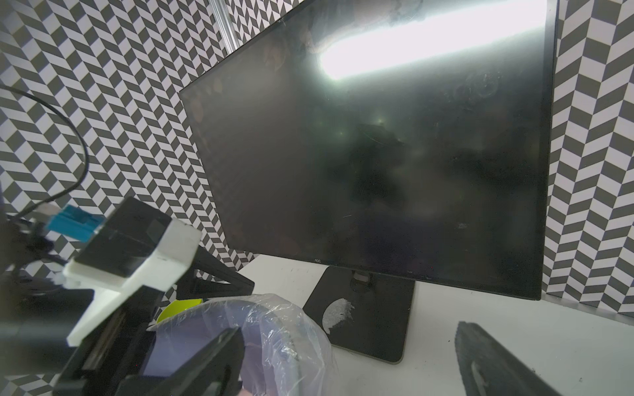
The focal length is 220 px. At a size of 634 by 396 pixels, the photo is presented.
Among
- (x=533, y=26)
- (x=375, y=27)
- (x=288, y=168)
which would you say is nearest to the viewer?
(x=533, y=26)

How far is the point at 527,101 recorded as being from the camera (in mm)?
192

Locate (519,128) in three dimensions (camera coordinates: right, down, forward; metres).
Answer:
(0.174, -0.064, 0.200)

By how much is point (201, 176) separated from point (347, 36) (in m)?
0.579

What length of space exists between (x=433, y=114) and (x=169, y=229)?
256mm

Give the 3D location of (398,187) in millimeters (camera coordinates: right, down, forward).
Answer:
(90, -18, 276)

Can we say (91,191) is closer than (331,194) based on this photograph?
No

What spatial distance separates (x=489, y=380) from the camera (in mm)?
66

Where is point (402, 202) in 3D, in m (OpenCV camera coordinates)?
(0.097, -0.002, 0.278)

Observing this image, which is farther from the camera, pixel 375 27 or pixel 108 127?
pixel 108 127

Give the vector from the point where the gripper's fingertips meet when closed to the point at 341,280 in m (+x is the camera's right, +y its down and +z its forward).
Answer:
(0.038, 0.133, 0.478)

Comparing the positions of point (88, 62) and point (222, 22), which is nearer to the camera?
point (88, 62)

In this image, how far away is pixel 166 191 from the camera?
1.979 ft

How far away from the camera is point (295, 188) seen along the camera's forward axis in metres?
0.372

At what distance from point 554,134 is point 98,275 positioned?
0.579m

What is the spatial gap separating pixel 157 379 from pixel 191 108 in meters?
0.461

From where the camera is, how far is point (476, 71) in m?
0.205

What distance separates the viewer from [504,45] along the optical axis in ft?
0.623

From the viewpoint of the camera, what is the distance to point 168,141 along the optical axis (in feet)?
1.945

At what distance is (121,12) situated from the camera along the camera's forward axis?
0.497m

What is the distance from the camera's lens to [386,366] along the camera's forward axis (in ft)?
1.284

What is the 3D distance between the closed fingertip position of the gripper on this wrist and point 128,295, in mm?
138

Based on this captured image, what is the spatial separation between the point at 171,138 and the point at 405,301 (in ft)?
2.298

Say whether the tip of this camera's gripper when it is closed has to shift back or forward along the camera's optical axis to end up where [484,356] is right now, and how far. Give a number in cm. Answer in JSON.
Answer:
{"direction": "back", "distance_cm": 2.6}

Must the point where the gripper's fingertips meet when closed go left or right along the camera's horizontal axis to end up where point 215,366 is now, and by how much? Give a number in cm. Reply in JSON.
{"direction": "left", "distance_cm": 4.4}

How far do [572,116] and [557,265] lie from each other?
0.254 meters

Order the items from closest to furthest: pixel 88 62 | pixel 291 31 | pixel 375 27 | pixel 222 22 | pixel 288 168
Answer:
pixel 375 27 → pixel 291 31 → pixel 288 168 → pixel 88 62 → pixel 222 22
